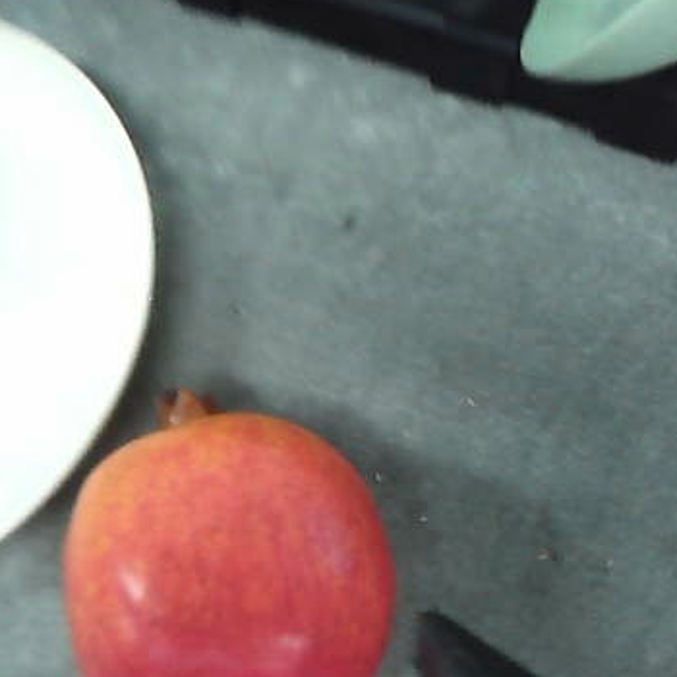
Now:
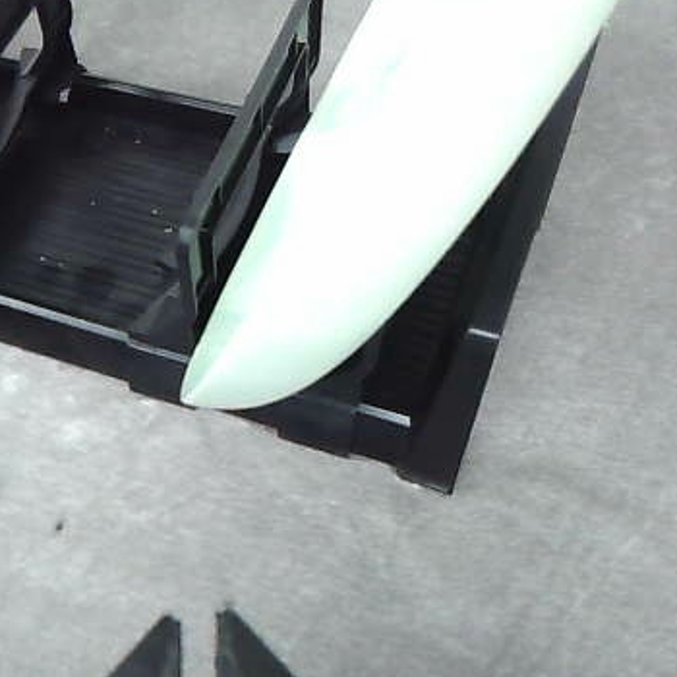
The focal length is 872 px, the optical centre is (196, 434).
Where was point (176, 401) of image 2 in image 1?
[484, 93]
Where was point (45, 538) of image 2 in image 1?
[335, 234]
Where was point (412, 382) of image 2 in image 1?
out of view
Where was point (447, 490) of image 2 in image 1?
out of view
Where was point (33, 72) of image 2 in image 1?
out of view
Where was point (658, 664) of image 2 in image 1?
out of view
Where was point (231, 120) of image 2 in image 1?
out of view
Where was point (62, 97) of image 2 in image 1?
out of view
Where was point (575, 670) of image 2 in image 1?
out of view
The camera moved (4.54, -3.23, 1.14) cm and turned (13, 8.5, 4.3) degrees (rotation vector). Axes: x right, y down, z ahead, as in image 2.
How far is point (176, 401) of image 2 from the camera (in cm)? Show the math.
Same point in image 1: (484, 93)
Lens distortion: small
With the camera's turn undone = (484, 93) rotated by (-13, -8.5, -4.3) degrees = (317, 300)
Shift in x = 317 − 176 = 141 px
Pixels from centre = 317 − 196 = 121 px
Depth = (focal length × move right − pixels from centre × move ahead) / shift = (872 × 4.54 − 121 × 1.14) / 141 = (3958.88 − 137.94) / 141 = 3820.94 / 141 = 27.1 cm
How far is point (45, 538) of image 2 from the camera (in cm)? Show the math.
Same point in image 1: (335, 234)
Lens distortion: small
With the camera's turn undone = (335, 234) rotated by (-13, -8.5, -4.3) degrees = (195, 432)
Shift in x = 195 − 45 = 150 px
Pixels from centre = 195 − 196 = -1 px
Depth = (focal length × move right − pixels from centre × move ahead) / shift = (872 × 4.54 − (-1) × 1.14) / 150 = (3958.88 − (-1.14)) / 150 = 3960.02 / 150 = 26.4 cm
